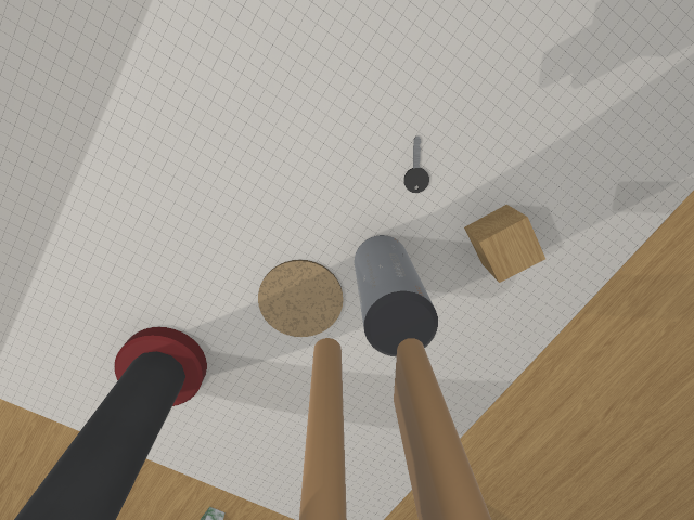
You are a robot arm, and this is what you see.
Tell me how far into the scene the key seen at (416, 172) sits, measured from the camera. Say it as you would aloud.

thirty-eight centimetres

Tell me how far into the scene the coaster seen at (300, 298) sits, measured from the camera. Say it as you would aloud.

forty-two centimetres

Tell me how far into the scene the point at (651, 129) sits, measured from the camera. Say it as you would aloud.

thirty-eight centimetres

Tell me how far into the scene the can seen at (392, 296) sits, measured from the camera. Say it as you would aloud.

twenty-eight centimetres

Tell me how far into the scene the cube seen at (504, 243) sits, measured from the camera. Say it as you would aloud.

thirty-six centimetres

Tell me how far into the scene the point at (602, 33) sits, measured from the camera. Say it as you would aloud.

thirty-five centimetres

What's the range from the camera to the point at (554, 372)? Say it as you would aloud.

one hundred twenty-six centimetres

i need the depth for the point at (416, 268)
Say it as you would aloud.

forty-two centimetres

